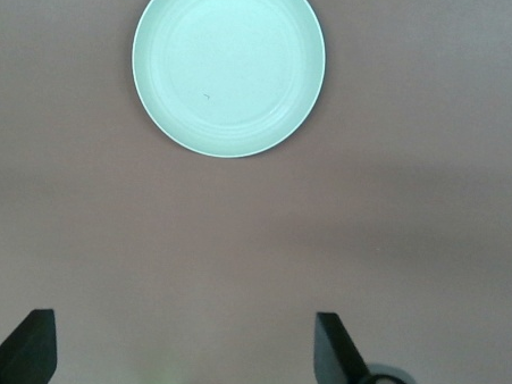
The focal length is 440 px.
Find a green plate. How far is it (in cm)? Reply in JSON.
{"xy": [229, 59], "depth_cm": 53.2}
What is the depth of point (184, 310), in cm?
63.5
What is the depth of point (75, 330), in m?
0.656
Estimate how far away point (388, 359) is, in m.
0.639
